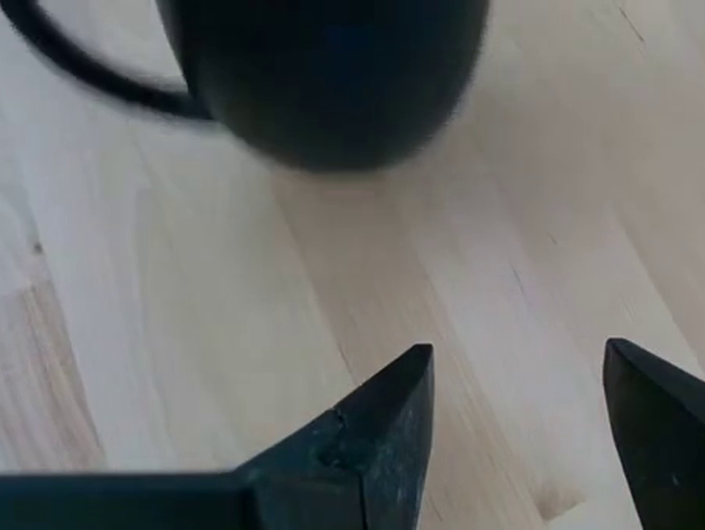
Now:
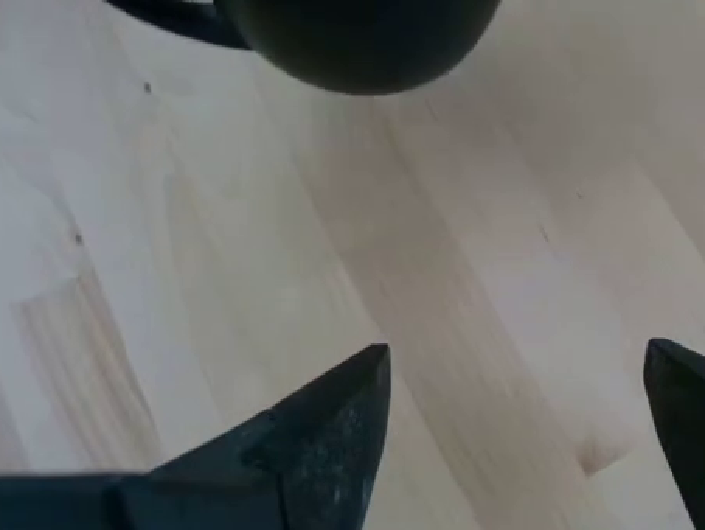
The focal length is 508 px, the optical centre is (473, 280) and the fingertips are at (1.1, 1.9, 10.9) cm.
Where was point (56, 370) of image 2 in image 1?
out of view
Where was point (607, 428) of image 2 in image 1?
[566, 472]
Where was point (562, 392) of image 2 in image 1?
[524, 433]
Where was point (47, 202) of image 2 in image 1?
[8, 209]
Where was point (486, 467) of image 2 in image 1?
[444, 507]
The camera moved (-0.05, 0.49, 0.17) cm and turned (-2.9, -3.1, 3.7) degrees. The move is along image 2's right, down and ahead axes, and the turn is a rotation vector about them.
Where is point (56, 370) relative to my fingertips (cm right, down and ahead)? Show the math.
In image 1: out of view, so can't triangulate
Estimated depth ≈ 20.2 cm
Right of the camera ≈ -16.8 cm
Down from the camera ≈ 3.6 cm
Offset = (right, down, depth) - fingertips = (-16.8, 3.6, 20.2) - (1.1, 1.9, 10.9) = (-17.9, 1.7, 9.3) cm
Between the fingers? no
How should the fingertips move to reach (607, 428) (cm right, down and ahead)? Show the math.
In image 1: (566, 472)
Lens distortion: small, but there's too little parallax to triangulate reliably
Estimated depth ≈ 20.4 cm
Right of the camera = (x - centre x) × depth / focal length = (607 - 473) × 20.4 / 508 = 5.4 cm
Down from the camera = (y - centre y) × depth / focal length = (428 - 280) × 20.4 / 508 = 5.9 cm
Offset = (right, down, depth) - fingertips = (5.4, 5.9, 20.4) - (1.1, 1.9, 10.9) = (4.3, 4.0, 9.5) cm
Between the fingers? no
